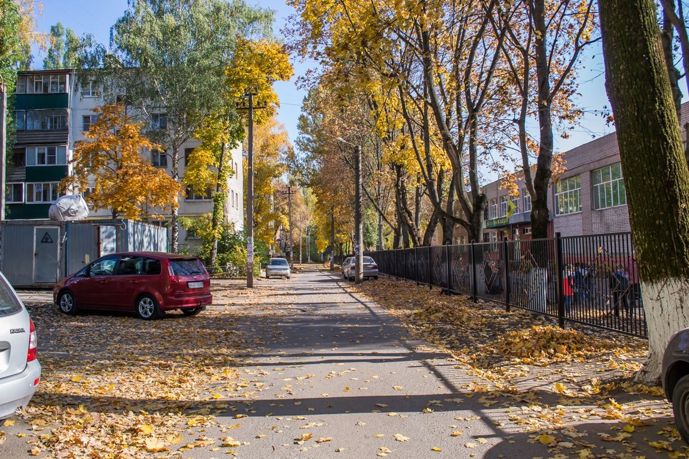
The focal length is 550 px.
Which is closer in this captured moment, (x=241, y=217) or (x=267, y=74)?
(x=267, y=74)

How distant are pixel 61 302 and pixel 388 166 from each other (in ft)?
78.5

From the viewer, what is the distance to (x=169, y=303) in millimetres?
13086

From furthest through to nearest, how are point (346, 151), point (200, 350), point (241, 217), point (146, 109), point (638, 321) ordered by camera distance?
point (241, 217) → point (346, 151) → point (146, 109) → point (200, 350) → point (638, 321)

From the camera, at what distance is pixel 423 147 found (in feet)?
84.3

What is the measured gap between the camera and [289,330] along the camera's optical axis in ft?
39.0

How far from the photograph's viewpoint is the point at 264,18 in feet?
104

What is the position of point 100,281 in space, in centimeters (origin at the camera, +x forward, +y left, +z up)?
(1358, 606, -129)

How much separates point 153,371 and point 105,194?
613 inches

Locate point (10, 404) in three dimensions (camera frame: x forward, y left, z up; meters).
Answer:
(4.56, 2.79, -1.46)

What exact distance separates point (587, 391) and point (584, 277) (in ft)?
11.6

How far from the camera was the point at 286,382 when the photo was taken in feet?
23.2

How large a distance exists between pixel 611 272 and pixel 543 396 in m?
3.30

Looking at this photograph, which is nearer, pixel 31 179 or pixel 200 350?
pixel 200 350

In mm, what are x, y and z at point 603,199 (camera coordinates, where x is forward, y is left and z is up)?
(32594, -15436, 1799)

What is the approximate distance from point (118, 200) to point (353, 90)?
11.3m

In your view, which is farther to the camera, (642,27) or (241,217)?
(241,217)

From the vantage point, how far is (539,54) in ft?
47.6

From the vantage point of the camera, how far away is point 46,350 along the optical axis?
936 centimetres

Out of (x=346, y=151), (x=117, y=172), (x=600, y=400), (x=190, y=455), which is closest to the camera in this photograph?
(x=190, y=455)

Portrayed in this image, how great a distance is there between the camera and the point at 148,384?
7055 millimetres

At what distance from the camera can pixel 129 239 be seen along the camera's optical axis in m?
21.9

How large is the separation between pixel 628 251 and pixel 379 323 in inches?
236
